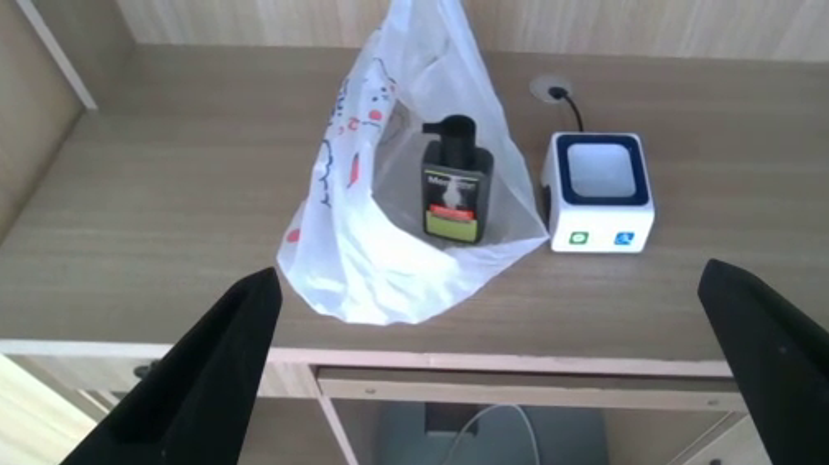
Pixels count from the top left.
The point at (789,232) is 0.000 m above the counter.
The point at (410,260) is 0.097 m above the counter.
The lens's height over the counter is 0.428 m.
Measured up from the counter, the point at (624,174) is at 0.060 m.
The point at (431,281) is 0.075 m above the counter.
